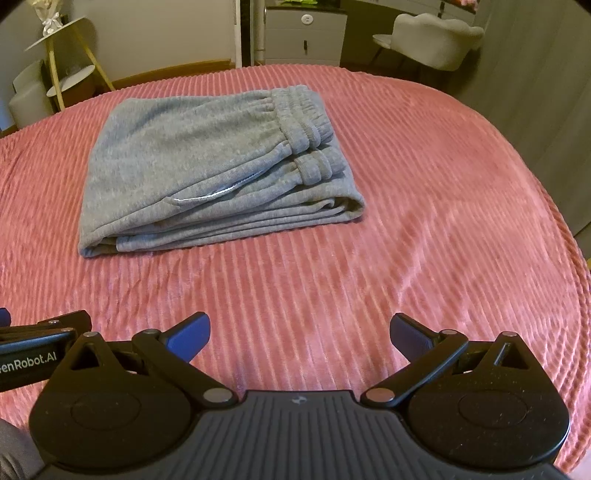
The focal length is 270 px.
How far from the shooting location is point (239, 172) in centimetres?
24.5

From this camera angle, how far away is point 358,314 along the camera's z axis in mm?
251

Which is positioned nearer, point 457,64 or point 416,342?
point 416,342

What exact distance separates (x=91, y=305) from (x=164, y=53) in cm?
195.0

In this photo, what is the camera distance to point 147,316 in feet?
0.775

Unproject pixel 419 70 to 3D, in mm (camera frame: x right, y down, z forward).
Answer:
(838, -1255, 1474)

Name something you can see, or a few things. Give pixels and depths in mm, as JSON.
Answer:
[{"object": "pale upholstered chair", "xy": [432, 40], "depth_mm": 929}, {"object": "bedspread", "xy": [443, 221], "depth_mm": 333}, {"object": "white cabinet", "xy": [306, 33], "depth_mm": 1103}]

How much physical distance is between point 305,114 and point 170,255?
0.703 ft

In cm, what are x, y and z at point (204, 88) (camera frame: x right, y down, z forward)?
(-18.9, -31.9, 44.9)

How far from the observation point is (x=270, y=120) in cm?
28.4

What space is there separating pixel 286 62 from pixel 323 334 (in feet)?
4.976

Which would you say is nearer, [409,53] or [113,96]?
[113,96]

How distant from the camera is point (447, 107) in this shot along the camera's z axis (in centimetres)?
51.6

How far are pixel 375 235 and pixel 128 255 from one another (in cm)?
28.0

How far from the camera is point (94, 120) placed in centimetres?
39.5

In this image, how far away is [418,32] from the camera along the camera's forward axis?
917 mm

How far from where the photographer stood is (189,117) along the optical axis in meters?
0.294

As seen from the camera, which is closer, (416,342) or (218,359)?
(416,342)
